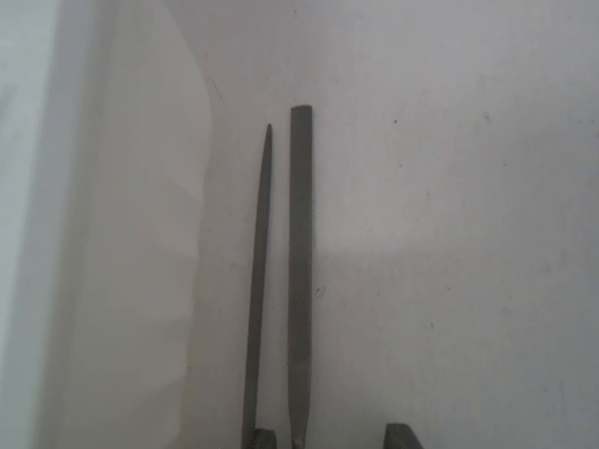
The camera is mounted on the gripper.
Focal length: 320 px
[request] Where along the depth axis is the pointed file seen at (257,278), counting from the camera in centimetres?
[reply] 10.5
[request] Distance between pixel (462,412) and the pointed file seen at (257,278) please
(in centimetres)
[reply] 7.3
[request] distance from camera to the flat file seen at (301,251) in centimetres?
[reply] 10.6
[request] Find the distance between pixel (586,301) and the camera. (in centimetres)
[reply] 9.5
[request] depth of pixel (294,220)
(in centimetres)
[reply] 10.8
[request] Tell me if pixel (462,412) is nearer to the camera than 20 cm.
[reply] Yes
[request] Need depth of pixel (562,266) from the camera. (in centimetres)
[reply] 9.7
